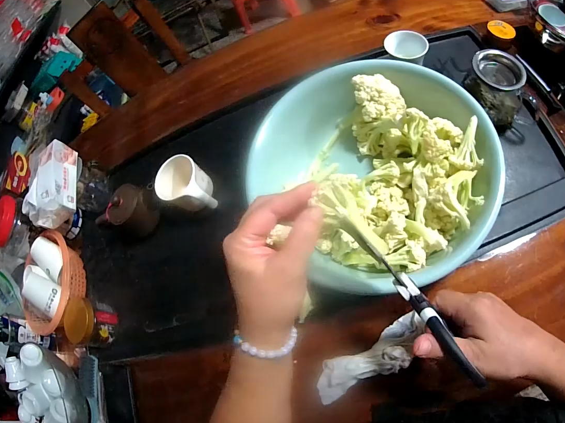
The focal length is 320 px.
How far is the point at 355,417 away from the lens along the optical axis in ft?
1.089

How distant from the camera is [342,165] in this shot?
0.466m

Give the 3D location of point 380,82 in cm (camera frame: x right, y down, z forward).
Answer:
(12.8, -17.4, 39.2)

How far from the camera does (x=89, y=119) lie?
5.640ft

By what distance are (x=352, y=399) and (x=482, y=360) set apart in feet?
0.647

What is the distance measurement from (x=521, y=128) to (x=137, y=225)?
66.7 centimetres

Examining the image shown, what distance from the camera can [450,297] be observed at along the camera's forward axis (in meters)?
0.254

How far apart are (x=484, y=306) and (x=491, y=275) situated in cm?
14.0

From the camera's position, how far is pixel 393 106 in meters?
0.400

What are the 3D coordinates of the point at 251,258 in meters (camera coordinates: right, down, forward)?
(-0.024, 0.036, 0.244)

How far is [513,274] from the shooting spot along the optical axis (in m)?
0.321

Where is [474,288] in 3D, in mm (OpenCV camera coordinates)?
(231, 95, 331)

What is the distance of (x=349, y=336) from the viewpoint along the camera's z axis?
0.391 metres

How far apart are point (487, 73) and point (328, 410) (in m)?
0.501

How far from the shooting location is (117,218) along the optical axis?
509 millimetres

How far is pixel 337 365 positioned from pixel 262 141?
29.4 cm

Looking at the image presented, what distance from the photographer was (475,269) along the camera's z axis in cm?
34.1
